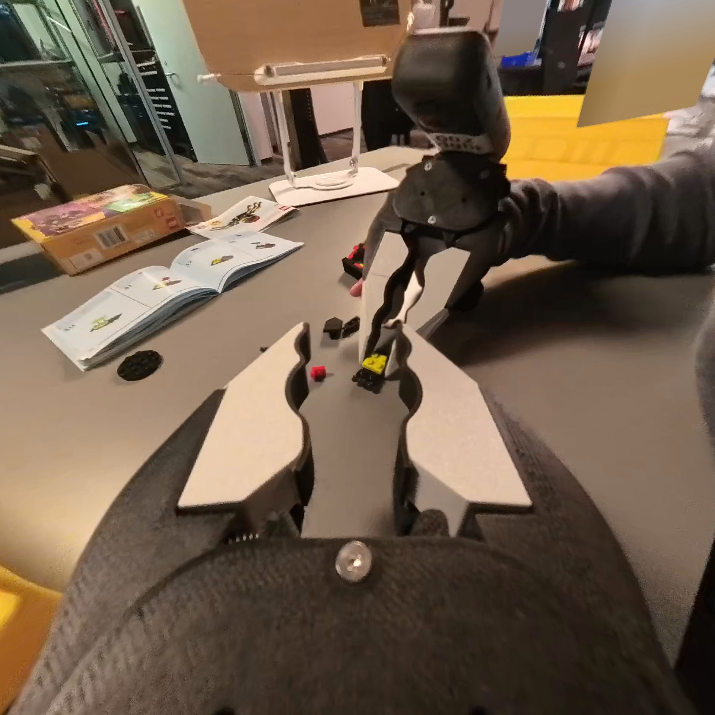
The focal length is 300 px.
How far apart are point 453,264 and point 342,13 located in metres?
0.509

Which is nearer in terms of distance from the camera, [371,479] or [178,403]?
[371,479]

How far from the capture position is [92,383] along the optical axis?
0.783ft

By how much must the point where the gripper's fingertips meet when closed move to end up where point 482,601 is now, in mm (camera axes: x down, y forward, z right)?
(52, -106, 19)

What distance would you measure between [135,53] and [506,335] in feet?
18.232

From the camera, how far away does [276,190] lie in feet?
1.874

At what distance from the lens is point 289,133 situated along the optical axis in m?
2.554

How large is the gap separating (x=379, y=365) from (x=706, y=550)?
0.187 meters

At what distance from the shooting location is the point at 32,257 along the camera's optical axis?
1.376 ft

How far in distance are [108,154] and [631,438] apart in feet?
10.007

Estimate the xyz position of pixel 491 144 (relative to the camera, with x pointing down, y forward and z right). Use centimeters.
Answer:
(-12.9, 18.1, 8.1)

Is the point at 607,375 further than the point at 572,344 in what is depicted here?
No

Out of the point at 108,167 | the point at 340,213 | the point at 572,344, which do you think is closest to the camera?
the point at 572,344

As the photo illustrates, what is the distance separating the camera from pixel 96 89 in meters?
3.968

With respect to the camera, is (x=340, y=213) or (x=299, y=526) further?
(x=340, y=213)

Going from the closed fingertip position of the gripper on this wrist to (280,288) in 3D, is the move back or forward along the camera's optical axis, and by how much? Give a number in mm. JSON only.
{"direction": "forward", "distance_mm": 173}

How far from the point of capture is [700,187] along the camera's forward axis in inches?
9.79

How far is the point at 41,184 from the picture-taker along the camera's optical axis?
6.573 feet

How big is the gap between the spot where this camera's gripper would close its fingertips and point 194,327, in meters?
0.203

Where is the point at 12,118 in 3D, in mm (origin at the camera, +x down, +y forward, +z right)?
(-3172, 3983, -4576)

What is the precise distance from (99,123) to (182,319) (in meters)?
5.841

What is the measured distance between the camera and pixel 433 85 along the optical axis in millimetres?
135

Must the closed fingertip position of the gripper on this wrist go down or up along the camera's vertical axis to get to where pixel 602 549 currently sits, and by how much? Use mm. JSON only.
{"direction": "down", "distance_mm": 51}

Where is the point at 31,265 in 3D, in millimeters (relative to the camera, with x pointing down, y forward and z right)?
(-123, 402, -437)

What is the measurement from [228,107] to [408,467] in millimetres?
4757

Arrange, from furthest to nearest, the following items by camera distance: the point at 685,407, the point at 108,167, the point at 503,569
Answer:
the point at 108,167 → the point at 685,407 → the point at 503,569

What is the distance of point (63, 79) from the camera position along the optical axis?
3.765 metres
